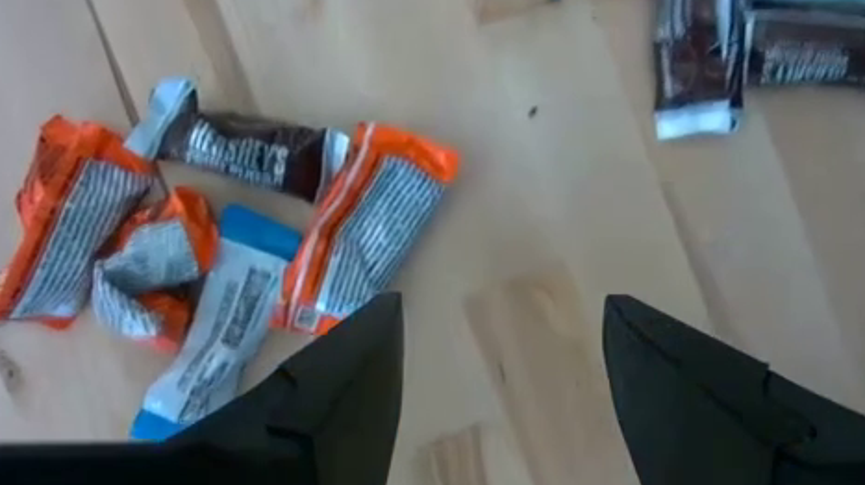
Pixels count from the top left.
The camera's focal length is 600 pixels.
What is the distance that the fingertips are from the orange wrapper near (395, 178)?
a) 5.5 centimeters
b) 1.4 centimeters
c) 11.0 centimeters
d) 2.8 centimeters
c
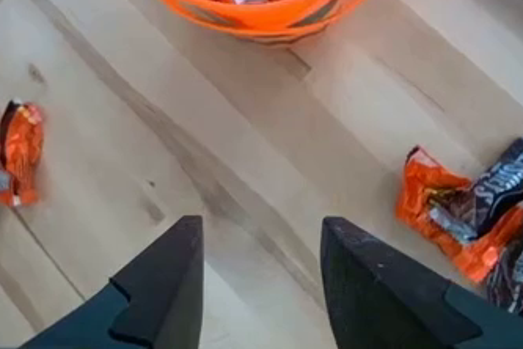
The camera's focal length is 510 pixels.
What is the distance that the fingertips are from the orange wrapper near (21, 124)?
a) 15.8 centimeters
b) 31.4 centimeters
b
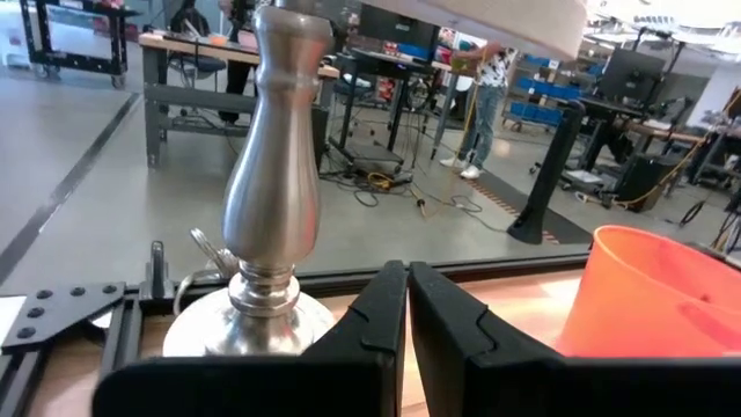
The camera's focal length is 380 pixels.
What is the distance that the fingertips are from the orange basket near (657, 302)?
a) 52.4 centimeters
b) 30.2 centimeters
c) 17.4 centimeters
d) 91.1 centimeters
b
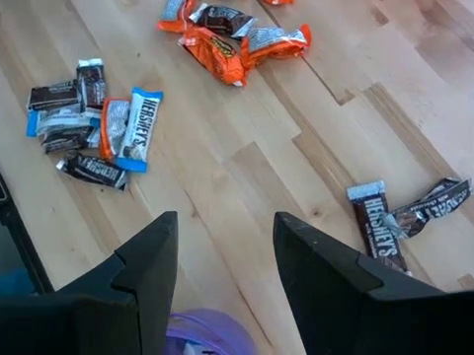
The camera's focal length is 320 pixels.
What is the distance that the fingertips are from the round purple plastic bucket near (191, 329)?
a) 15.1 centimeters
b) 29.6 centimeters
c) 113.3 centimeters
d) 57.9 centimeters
a
